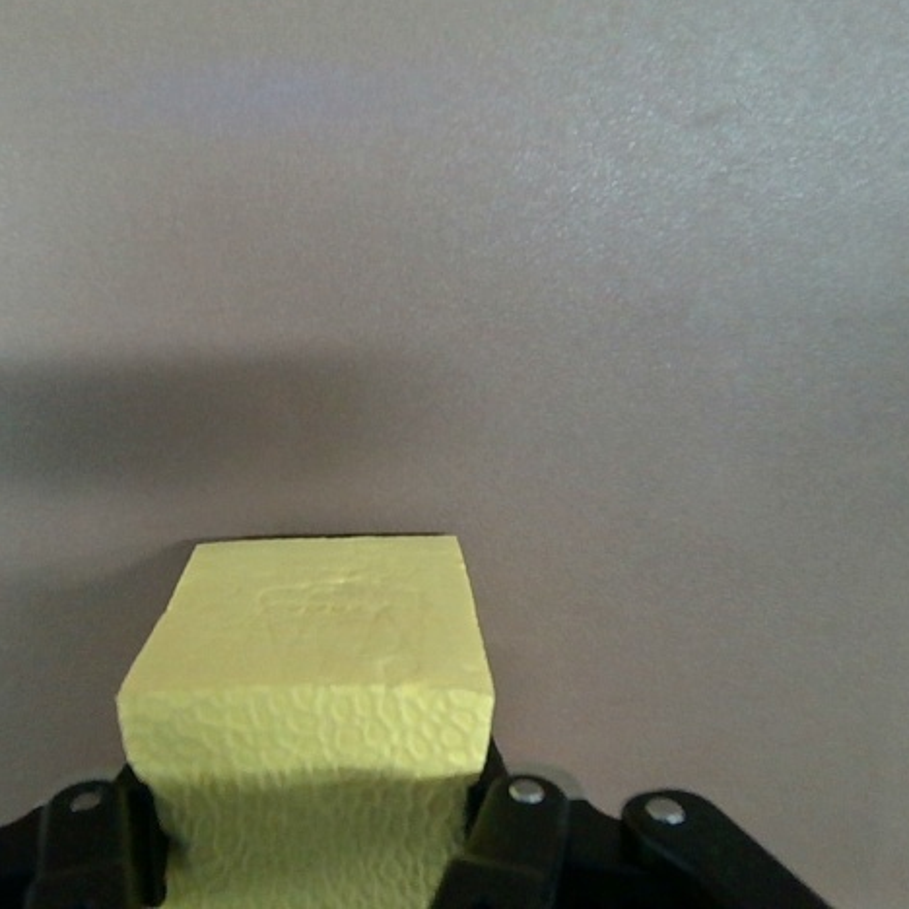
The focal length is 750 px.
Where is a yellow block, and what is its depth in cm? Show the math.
Location: (303, 704)
Edges: (121, 722), (490, 722)
Size in the image = 490 - 121 = 369 px
Physical size ≈ 5.4 cm
Depth = focal length × physical size / size in the image = 750 × 5.4 / 369 = 11.0 cm
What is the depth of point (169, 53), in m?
0.160
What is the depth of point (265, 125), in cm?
16.2
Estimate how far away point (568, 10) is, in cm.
15.4
